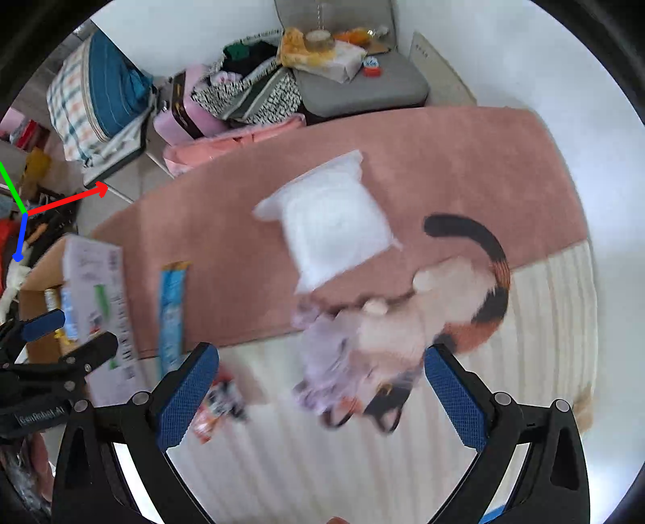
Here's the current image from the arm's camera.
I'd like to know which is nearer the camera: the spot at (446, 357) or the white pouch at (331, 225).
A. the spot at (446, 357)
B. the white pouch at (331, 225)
A.
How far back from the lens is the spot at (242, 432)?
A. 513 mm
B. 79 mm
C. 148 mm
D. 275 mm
D.
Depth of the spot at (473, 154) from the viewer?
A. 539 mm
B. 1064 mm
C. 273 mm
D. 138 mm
C.
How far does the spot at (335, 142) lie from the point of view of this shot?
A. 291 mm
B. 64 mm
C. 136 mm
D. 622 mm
A.
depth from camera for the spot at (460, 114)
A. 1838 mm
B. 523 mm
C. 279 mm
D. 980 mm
C.
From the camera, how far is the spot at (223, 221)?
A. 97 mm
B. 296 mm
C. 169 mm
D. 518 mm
B.
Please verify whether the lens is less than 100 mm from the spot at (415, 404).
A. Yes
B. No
B.
